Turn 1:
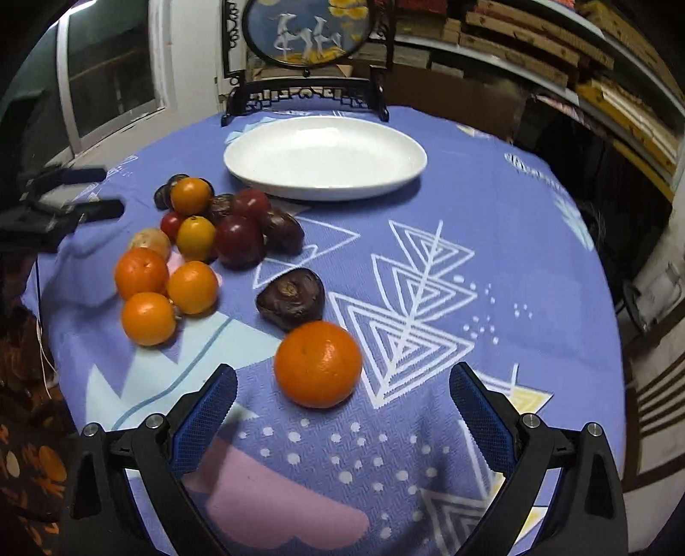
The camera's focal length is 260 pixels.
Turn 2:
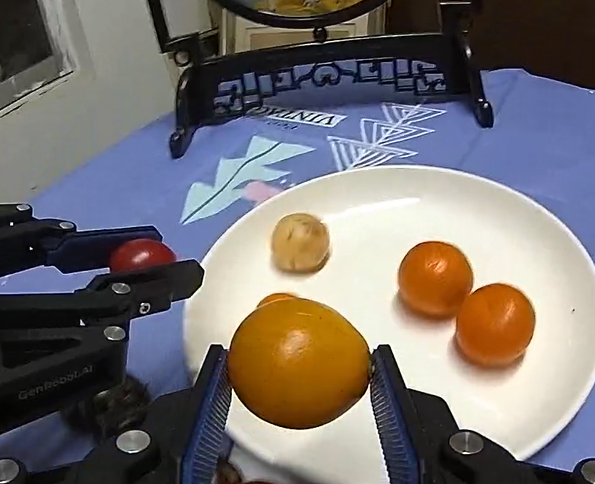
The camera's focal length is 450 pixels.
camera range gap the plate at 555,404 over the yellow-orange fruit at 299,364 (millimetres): 74
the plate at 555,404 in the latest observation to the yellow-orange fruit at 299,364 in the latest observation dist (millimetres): 153
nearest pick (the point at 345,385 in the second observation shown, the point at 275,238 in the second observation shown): point at 345,385 in the second observation shown
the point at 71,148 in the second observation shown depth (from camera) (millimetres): 1266
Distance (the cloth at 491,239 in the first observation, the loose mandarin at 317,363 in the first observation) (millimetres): 223
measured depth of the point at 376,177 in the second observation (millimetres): 349
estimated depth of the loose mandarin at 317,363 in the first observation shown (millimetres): 114
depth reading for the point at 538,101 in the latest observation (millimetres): 503
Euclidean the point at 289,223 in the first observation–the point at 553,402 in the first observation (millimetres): 235
